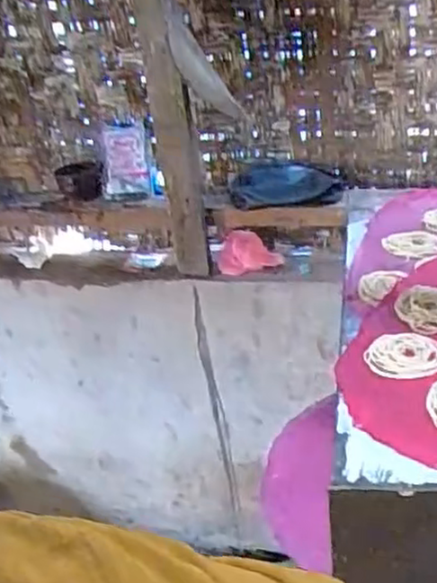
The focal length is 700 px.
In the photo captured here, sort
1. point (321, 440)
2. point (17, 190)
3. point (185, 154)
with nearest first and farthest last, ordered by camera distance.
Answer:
point (321, 440)
point (185, 154)
point (17, 190)

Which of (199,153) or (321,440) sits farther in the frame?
(199,153)

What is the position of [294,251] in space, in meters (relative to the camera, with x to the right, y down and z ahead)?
(0.148, -0.077, 1.361)

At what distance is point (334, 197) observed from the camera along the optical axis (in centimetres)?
123.2

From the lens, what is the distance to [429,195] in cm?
99.3

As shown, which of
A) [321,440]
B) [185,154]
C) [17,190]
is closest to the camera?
[321,440]

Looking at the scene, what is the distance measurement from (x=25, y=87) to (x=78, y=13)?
17.9 cm

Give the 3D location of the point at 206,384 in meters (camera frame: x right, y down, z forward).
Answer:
(-0.025, 0.190, 1.425)

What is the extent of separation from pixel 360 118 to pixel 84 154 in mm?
520

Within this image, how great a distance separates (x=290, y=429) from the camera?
37.84 inches

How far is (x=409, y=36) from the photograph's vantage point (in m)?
1.198

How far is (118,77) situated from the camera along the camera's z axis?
128.1 centimetres

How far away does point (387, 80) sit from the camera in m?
1.241

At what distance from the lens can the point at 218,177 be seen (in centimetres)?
134.1

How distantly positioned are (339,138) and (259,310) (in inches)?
13.81

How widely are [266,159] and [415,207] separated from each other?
43.4 centimetres

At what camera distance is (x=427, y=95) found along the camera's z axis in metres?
1.238

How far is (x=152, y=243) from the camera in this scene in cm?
145.1

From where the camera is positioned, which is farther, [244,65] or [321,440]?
[244,65]

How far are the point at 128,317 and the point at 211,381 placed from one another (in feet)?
0.700

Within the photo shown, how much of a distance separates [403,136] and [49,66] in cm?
64.8

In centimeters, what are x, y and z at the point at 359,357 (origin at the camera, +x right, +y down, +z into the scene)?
(14.0, 6.5, 68.8)

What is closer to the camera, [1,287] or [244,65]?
[244,65]
